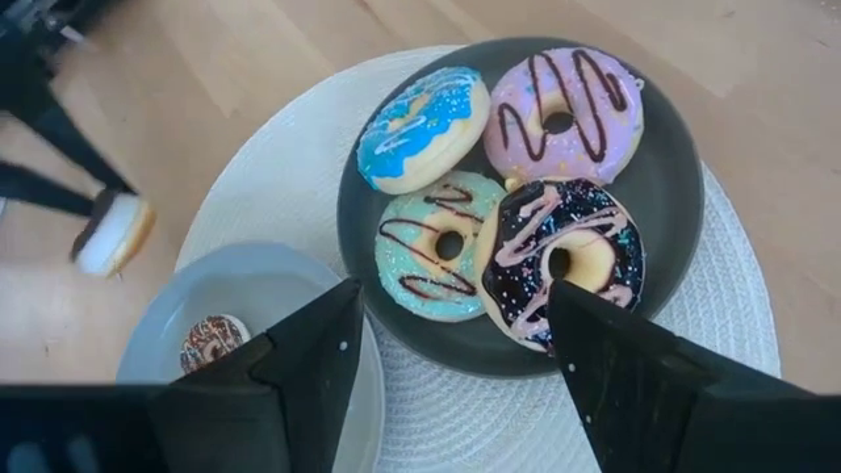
Input: Measured only along the gripper's pointing direction, how far away from the fingertips is the dark dish at (x=670, y=197)? No need to be exact. Reply in plain English.
Output: Projected onto the approach axis, the distance from the fingertips to the dark dish at (x=670, y=197) comes to 11 cm.
Input: How far should the hand move laterally to line up with the dark dish at (x=670, y=197)? No need to be exact. Reply in plain English.
Output: Taken left-right from the claw, the dark dish at (x=670, y=197) is located 12 cm right.
